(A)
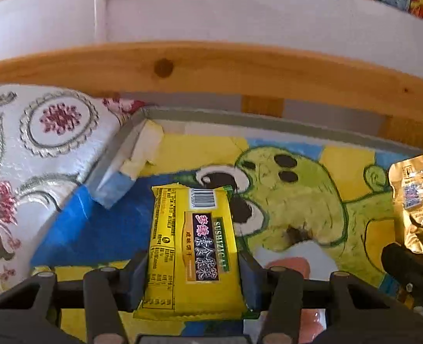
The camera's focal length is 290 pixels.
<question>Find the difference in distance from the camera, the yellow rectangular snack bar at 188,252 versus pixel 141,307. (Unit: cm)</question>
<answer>2.3 cm.</answer>
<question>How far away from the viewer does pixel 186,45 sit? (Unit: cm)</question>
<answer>27.5 cm.</answer>
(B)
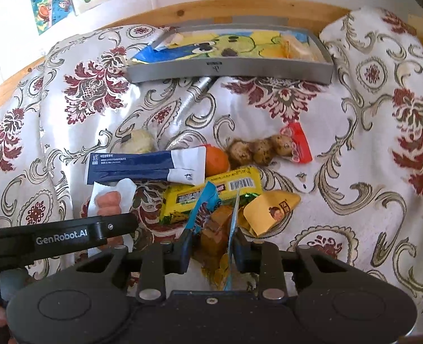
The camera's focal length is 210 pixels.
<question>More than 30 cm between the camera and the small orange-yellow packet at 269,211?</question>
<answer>Nope.</answer>
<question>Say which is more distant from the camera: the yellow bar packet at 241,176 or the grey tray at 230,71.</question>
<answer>The grey tray.</answer>
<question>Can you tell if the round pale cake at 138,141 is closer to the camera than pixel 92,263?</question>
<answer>Nope.</answer>
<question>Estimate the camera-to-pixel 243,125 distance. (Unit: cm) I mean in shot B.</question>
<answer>27.0 cm.</answer>
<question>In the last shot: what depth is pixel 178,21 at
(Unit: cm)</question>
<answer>44.3 cm.</answer>
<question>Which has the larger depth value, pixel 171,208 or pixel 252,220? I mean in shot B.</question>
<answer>Pixel 171,208.</answer>
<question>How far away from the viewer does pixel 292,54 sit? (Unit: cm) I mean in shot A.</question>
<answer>27.2 cm.</answer>
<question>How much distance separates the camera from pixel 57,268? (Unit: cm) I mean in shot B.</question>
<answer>16.7 cm.</answer>
